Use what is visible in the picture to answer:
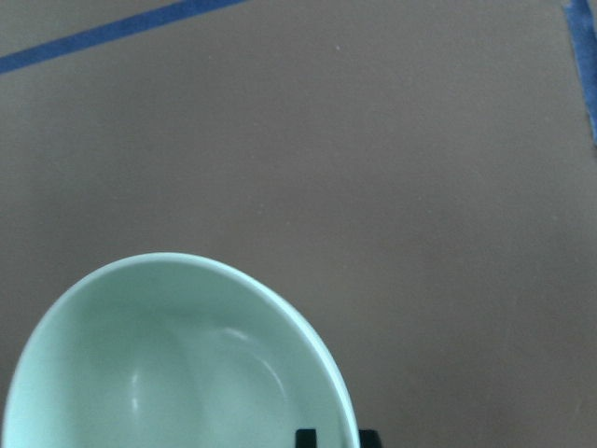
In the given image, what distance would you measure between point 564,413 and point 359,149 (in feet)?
0.44

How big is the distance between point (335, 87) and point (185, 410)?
0.16m

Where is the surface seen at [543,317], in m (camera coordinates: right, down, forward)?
(0.096, 0.038, 0.170)

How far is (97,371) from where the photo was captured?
0.605 feet

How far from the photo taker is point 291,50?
0.20 meters

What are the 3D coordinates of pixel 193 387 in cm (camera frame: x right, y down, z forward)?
(-4.7, 7.3, 19.0)

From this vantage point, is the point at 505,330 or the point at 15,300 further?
the point at 15,300

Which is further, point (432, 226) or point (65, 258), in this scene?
point (65, 258)

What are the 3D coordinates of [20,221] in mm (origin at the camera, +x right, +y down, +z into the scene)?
(-151, -1, 233)

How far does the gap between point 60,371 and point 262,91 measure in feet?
0.49

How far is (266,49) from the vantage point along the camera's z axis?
20.7cm

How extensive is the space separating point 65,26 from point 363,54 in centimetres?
16.6

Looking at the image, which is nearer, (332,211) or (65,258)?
(332,211)

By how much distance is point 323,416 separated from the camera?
0.17 m

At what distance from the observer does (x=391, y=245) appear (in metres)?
0.19

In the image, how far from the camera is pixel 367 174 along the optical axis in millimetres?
191

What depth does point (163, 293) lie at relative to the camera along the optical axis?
0.18m

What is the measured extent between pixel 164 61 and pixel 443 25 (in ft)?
0.44

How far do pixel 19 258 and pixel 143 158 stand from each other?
0.09 meters

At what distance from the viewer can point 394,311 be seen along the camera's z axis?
0.602 ft

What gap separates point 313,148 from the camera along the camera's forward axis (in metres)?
0.20
